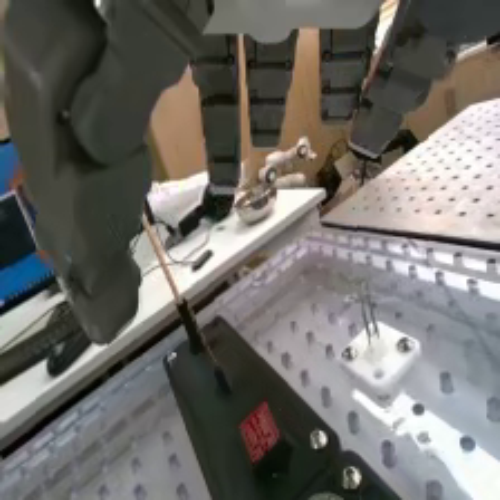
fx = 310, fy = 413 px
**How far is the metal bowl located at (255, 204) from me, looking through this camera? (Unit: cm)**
80.0

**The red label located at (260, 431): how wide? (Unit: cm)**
1.8

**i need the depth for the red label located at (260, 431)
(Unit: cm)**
16.9

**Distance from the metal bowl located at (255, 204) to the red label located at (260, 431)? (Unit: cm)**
65.2

